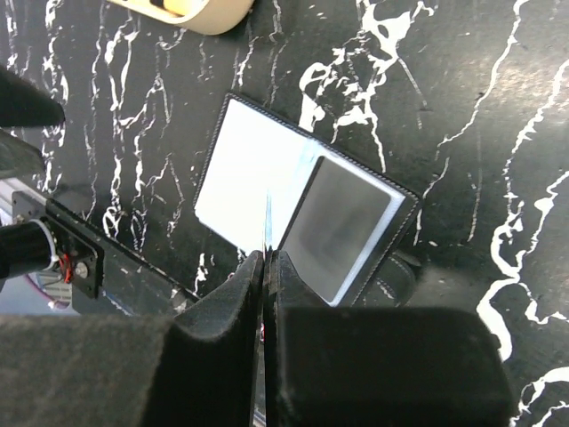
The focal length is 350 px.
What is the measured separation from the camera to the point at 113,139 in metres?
0.344

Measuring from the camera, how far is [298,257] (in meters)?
0.246

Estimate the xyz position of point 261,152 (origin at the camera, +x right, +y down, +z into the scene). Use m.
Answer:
(-0.016, -0.045, 0.243)

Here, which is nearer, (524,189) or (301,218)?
(524,189)

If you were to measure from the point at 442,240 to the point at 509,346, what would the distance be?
0.225ft

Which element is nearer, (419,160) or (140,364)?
(140,364)

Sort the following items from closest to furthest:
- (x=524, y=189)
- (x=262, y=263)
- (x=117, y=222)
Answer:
1. (x=262, y=263)
2. (x=524, y=189)
3. (x=117, y=222)

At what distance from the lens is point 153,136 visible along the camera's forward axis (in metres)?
0.313

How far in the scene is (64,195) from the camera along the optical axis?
0.413 m

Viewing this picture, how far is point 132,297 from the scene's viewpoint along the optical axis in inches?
15.00

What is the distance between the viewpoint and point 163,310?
14.01 inches

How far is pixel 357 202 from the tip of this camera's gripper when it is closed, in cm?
8.8

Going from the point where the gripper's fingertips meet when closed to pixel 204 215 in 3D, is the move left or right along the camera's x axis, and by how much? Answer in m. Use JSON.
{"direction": "left", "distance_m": 0.056}

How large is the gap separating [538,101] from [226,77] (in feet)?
0.645

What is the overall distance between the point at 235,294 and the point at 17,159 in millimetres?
138

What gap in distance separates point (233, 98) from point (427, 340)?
25.2 centimetres

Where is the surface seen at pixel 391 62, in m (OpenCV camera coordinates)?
(0.061, -0.088, 0.199)

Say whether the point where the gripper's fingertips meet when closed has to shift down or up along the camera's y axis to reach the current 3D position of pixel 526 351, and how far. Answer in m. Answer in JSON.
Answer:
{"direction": "down", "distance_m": 0.057}

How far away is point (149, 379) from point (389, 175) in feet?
0.655

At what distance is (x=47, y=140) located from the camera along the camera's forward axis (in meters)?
0.410

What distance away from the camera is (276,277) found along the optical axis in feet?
0.345

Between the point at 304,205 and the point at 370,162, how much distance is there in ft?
0.169

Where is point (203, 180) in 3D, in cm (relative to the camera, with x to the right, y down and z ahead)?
(-6.6, -3.0, 28.3)

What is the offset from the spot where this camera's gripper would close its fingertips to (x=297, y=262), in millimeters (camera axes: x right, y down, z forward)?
(17, 16, 97)

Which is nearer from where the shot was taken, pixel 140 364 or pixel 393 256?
pixel 140 364

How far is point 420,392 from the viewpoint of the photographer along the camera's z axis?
29 mm

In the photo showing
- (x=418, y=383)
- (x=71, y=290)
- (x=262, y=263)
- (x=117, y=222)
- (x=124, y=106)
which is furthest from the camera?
(x=71, y=290)
